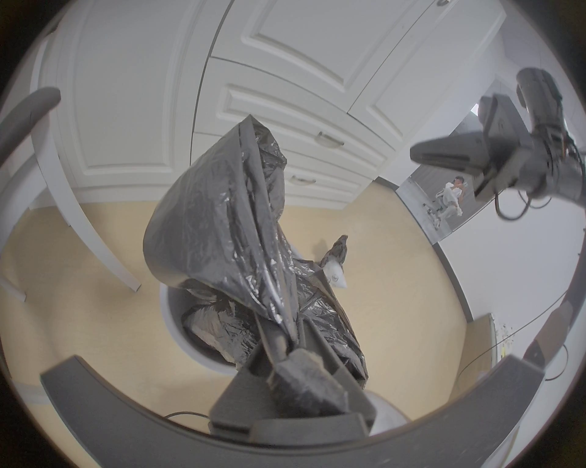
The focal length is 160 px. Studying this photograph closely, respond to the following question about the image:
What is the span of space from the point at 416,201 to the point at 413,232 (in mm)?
1938

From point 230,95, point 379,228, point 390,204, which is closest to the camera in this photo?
point 230,95

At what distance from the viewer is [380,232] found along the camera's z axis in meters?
1.029

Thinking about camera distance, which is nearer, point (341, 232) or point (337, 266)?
point (337, 266)

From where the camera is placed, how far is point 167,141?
0.300m

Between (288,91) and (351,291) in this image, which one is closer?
(288,91)

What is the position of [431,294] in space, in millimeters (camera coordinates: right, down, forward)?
(1097, 478, 947)

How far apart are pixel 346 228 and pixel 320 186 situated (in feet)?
1.020

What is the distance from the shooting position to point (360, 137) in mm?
487

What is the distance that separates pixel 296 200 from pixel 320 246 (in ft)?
0.772

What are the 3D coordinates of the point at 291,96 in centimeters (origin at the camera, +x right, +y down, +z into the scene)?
(-0.3, -34.2, 31.6)

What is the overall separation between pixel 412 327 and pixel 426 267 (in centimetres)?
79.7

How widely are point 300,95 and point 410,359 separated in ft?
3.729

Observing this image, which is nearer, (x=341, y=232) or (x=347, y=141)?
(x=347, y=141)

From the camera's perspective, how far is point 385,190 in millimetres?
1779

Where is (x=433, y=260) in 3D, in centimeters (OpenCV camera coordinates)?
(154.9, 29.6, 135.9)

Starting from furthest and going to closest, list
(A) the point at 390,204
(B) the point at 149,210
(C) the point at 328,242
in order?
(A) the point at 390,204 > (C) the point at 328,242 > (B) the point at 149,210

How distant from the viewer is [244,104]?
301 mm

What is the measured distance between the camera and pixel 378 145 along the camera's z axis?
0.539 m

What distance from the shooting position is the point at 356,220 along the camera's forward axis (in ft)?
3.147

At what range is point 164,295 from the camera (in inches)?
6.01

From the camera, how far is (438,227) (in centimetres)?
235.1

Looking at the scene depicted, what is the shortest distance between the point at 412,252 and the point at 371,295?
843 mm
